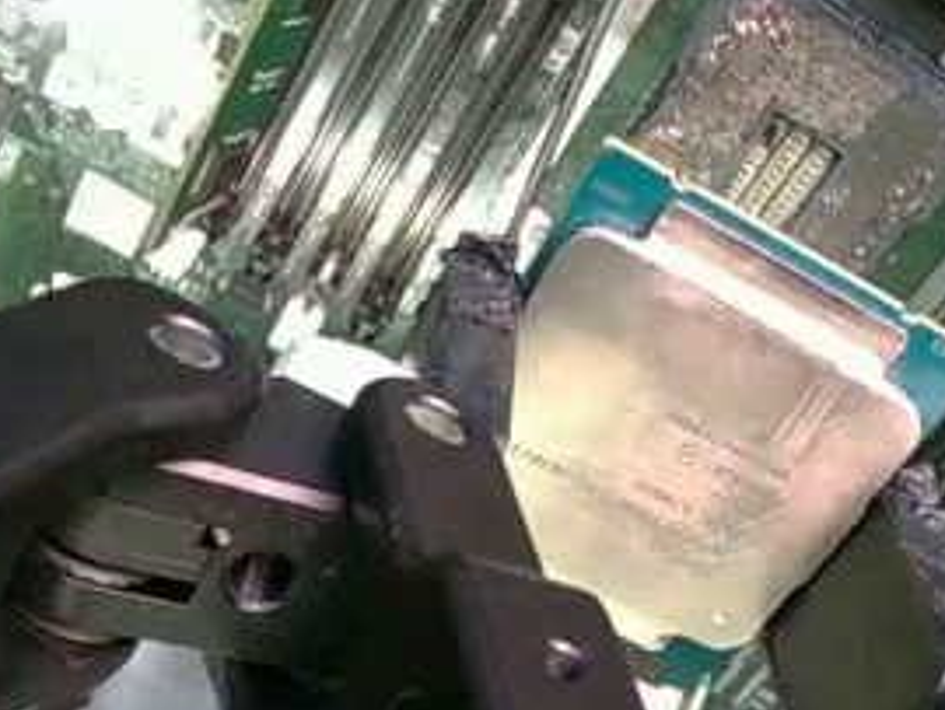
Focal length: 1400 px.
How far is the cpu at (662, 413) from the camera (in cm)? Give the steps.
Actual span ≈ 4.2 cm
Edge pixels: (520, 323), (848, 531)
Span in the image = √((848 − 520)² + (531 − 323)²) = 388 px
Depth = focal length × actual span ÷ span in the image = 1400 × 4.2 ÷ 388 = 15.2 cm
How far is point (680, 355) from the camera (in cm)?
13.8
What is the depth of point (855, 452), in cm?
14.3
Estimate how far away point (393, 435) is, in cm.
10.6
